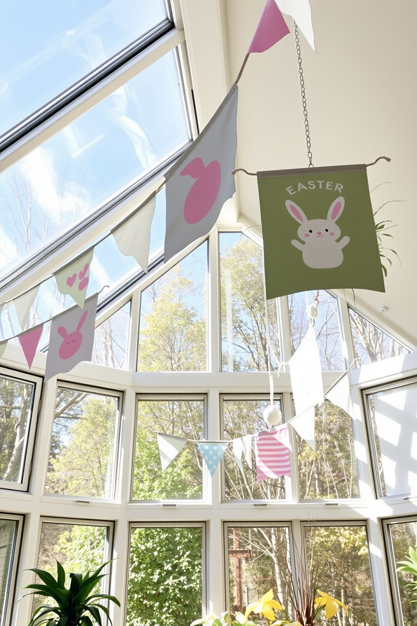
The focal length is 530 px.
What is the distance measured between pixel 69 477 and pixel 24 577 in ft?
2.94

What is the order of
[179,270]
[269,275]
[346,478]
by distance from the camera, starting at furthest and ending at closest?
1. [179,270]
2. [346,478]
3. [269,275]

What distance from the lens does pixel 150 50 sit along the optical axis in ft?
11.5

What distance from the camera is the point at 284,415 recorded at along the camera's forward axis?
5367 millimetres

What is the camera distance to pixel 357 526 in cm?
490

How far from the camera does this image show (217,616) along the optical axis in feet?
14.9

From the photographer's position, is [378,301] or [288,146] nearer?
[288,146]

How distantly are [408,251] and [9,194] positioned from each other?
303cm

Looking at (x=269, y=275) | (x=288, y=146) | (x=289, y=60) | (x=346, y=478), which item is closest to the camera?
(x=269, y=275)

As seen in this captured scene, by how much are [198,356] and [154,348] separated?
0.48 meters

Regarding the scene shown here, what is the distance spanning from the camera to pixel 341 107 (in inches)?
138

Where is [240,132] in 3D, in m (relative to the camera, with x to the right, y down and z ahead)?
(0.27, -1.54, 4.53)

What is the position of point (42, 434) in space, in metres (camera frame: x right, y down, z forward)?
(-1.47, 1.07, 4.67)

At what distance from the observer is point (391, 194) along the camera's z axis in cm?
389

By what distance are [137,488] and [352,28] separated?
4165mm

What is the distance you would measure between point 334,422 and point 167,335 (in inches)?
77.1

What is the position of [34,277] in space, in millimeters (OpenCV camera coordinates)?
(-1437, -297, 4379)

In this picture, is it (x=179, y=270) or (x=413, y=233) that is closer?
(x=413, y=233)

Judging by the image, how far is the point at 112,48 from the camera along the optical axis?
11.1 feet

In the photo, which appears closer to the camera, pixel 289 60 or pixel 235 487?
pixel 289 60

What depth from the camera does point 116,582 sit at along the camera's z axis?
4.57 meters

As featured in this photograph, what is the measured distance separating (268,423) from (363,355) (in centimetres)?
184

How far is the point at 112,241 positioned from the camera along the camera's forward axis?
498 centimetres
